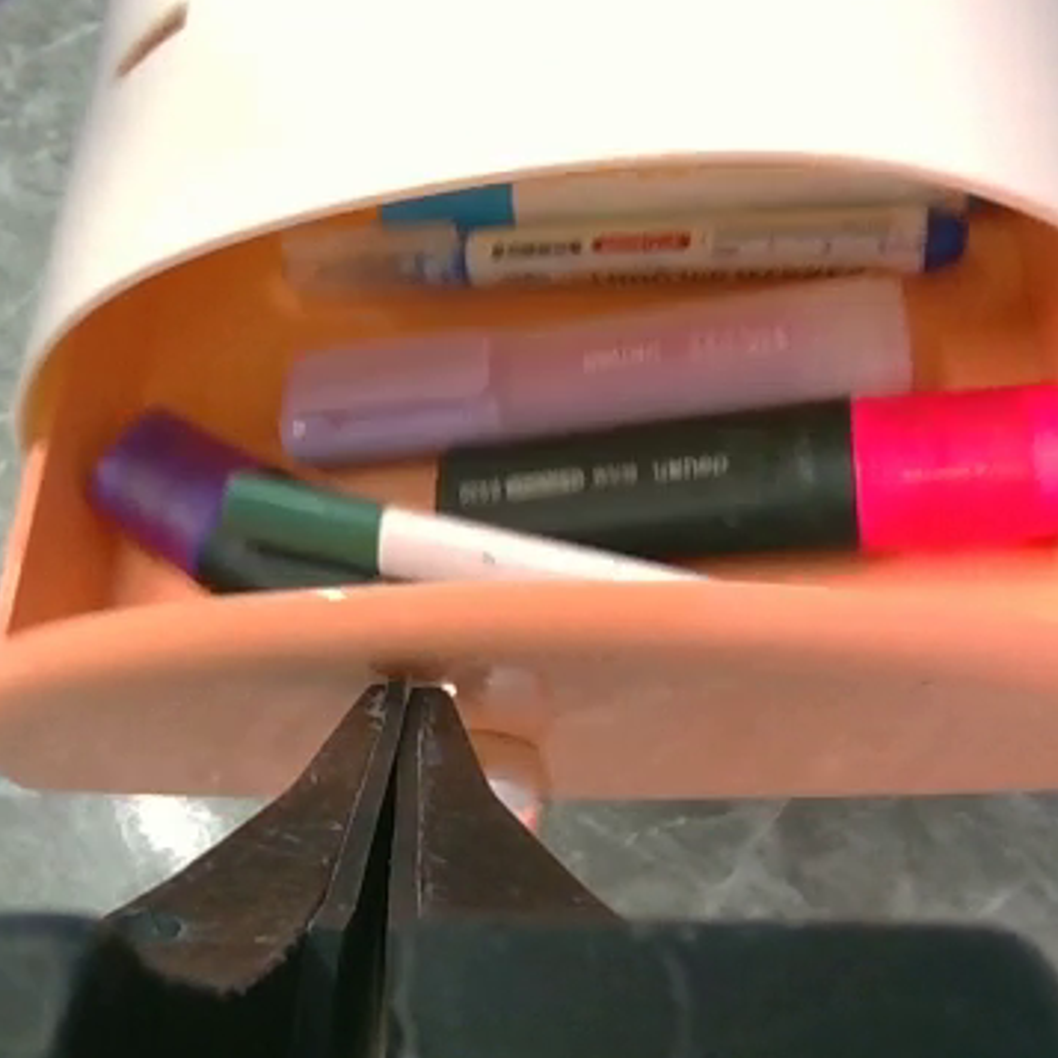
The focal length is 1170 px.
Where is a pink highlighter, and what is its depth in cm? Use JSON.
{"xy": [834, 336], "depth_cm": 19.8}
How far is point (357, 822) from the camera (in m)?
0.10
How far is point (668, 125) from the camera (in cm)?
15.7
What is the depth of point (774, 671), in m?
0.15
